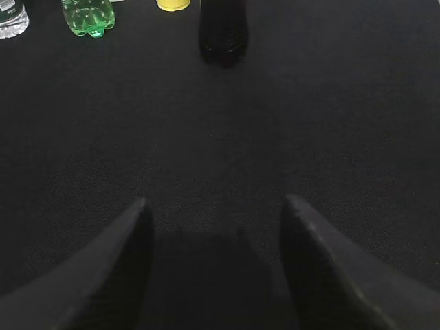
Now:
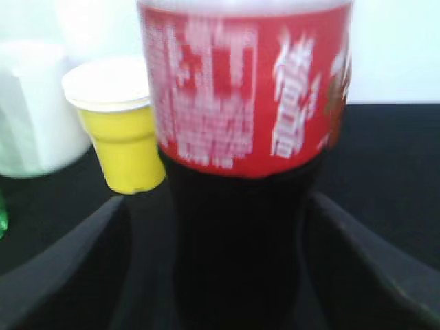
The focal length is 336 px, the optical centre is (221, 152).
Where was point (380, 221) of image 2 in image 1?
[297, 25]
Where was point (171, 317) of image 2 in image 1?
[198, 54]
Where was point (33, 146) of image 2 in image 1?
out of view
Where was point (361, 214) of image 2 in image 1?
[289, 22]
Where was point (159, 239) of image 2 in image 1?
[191, 30]
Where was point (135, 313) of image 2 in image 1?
[184, 53]
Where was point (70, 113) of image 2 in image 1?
out of view
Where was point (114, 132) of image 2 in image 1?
out of view
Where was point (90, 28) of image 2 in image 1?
out of view
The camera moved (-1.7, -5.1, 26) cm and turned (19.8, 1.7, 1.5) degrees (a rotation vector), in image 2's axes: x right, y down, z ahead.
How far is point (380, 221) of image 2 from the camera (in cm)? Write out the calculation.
In image 1: (297, 25)
Lens distortion: small
Without the rotation = (297, 25) rotated by (-19.8, -1.7, -1.5) degrees = (280, 145)
Shift in x = 280 - 380 = -100 px
Pixels from centre = 280 - 221 = 59 px
Depth = (focal length * move right - pixels from centre * move ahead) / shift = (336 * (-1.7) - 59 * 26) / (-100) = (-571.2 - 1534) / (-100) = -2105.2 / (-100) = 21.1 cm
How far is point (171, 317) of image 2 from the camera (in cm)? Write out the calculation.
In image 1: (198, 54)
Lens distortion: small
Without the rotation = (198, 54) rotated by (-19.8, -1.7, -1.5) degrees = (188, 173)
Shift in y = 173 - 317 = -144 px
Pixels from centre = 173 - 152 = 21 px
Depth = (focal length * move down - pixels from centre * move ahead) / shift = (336 * (-5.1) - 21 * 26) / (-144) = (-1713.6 - 546) / (-144) = -2259.6 / (-144) = 15.7 cm
